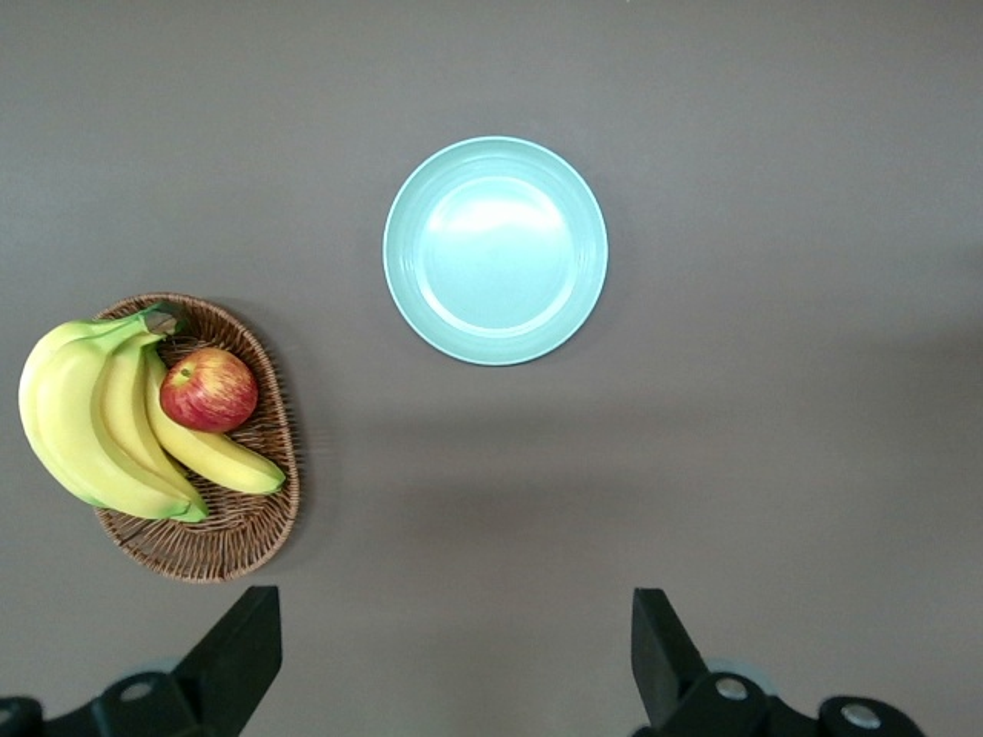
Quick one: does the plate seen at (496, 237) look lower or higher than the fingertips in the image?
Higher
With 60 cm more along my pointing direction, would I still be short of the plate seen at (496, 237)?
Nope
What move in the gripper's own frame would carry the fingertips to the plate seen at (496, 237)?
Right 1.0 cm, up 15.3 cm, forward 38.9 cm
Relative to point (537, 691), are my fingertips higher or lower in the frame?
Higher
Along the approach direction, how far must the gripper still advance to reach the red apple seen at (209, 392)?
33.7 cm
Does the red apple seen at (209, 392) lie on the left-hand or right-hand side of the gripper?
Left
